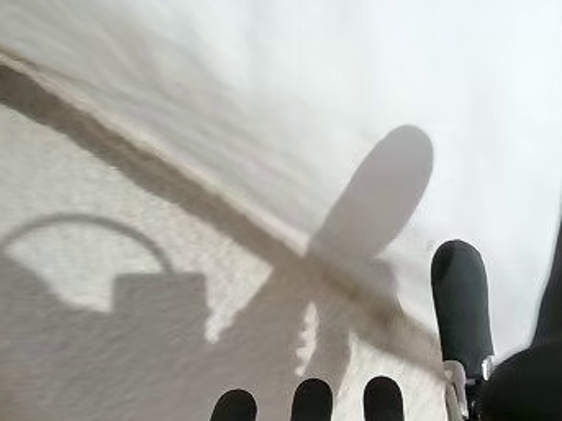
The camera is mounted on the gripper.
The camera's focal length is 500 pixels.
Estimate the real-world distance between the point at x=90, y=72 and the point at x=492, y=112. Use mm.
It's about 126 millimetres.
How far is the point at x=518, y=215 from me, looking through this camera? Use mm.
145 millimetres.
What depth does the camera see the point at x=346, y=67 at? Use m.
About 0.153 metres from the camera.
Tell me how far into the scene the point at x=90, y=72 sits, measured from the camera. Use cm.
It's roughly 17.8 centimetres from the lens.
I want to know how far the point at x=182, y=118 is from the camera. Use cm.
Looks like 17.1 centimetres.
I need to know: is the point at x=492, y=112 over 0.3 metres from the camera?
Nope.
